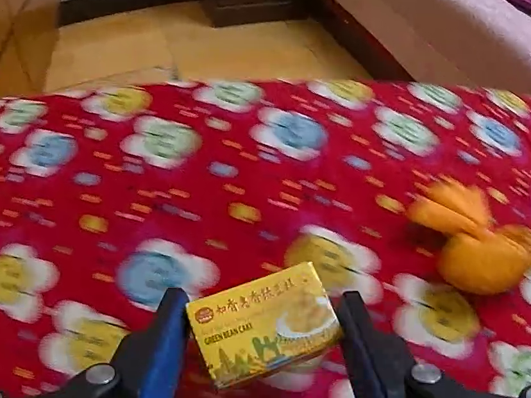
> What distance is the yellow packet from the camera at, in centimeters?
10.6
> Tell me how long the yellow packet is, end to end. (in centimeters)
3.9
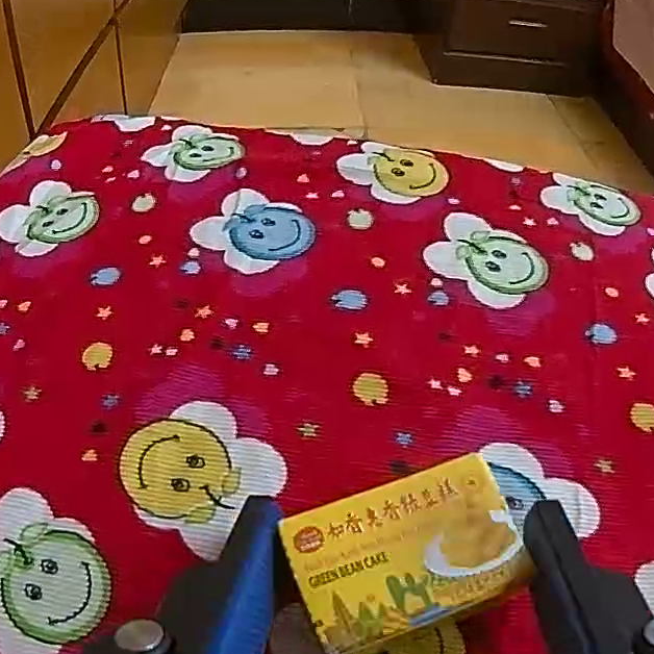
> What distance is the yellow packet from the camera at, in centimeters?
10.6
